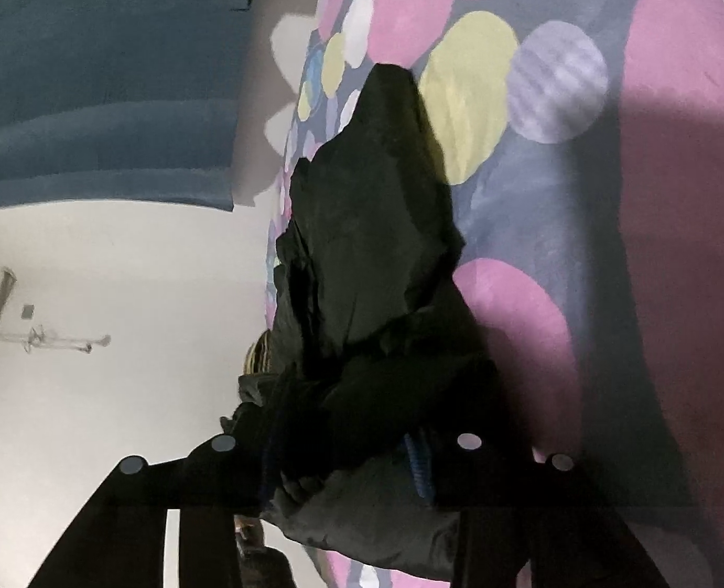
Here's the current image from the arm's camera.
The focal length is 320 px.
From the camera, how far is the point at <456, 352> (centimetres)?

Roughly 11.9 cm from the viewpoint.

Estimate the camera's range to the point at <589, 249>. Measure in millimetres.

I'd estimate 74 mm.

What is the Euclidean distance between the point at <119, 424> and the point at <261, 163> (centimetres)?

I get 116.9 cm.

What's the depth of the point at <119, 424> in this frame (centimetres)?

Looks like 97.0 cm.

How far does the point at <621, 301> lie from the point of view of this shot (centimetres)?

Roughly 6.4 cm.

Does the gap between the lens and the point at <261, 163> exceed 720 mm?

Yes.

